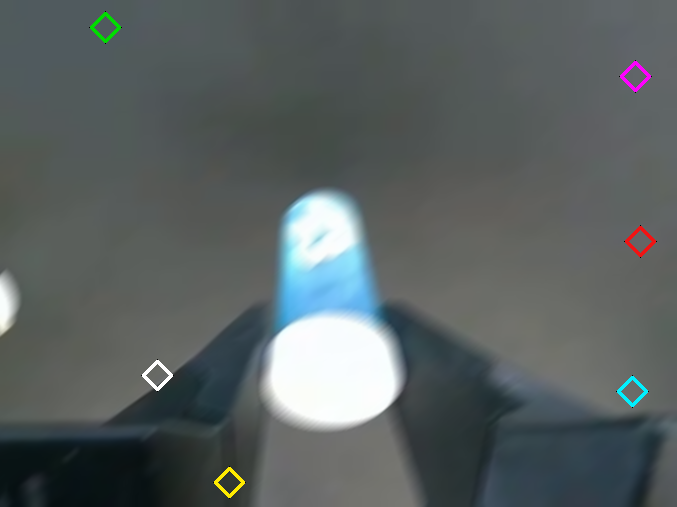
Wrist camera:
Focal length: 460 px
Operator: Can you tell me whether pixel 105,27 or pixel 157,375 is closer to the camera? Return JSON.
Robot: {"answer": "pixel 105,27"}
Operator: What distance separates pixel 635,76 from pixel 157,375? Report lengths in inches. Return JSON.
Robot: {"answer_in": 8.0}
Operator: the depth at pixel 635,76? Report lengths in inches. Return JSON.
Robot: {"answer_in": 5.5}
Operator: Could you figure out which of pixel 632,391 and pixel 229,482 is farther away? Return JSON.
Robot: {"answer": "pixel 632,391"}
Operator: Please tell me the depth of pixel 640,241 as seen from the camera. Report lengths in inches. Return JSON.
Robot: {"answer_in": 6.2}
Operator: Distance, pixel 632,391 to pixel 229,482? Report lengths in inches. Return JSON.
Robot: {"answer_in": 6.8}
